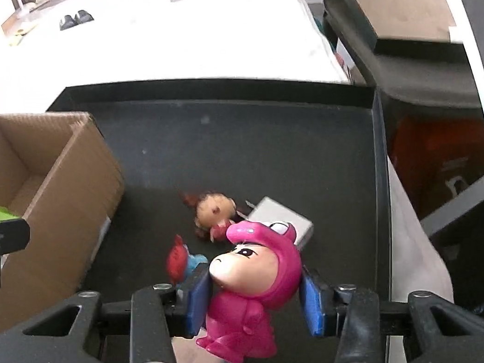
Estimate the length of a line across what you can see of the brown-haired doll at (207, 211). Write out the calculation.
Actual size ≈ 3.5 cm
Endpoints: (195, 225), (223, 194)
Size in pixels = sqrt((223 - 195)^2 + (225 - 194)^2) = 42 px
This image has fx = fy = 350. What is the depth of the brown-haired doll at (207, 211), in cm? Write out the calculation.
Depth = focal length * actual size / size in pixels = 350 * 3.5 / 42 = 29.2 cm
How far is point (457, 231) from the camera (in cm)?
55.3
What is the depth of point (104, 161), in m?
0.272
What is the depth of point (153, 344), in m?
0.066
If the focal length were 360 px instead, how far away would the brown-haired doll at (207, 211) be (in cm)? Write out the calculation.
Depth = focal length * actual size / size in pixels = 360 * 3.5 / 42 = 30.0 cm
